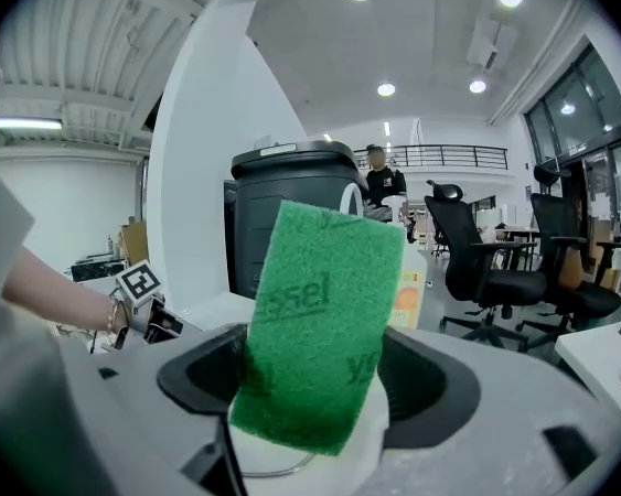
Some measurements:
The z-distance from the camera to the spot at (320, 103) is 363.4 centimetres.
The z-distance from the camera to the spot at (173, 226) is 43.4 centimetres.
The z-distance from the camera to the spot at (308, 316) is 7.2 centimetres.
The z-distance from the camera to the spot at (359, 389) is 6.9 centimetres.
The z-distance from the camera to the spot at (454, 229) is 88.7 centimetres.
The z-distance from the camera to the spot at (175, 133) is 38.5 centimetres.
